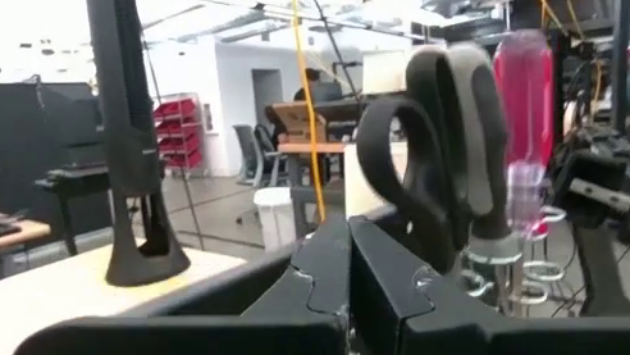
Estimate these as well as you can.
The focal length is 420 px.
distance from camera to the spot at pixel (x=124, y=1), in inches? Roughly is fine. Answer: Depth: 49 inches.
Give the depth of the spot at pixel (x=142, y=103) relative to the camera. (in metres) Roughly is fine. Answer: Estimated at 1.29 metres.
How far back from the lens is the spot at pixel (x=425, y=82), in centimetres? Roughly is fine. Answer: Depth: 16 centimetres.
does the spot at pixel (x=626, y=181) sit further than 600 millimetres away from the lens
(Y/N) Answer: N
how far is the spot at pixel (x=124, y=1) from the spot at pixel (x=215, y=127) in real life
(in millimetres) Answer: approx 4345 millimetres
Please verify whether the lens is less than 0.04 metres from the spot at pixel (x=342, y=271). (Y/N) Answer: N
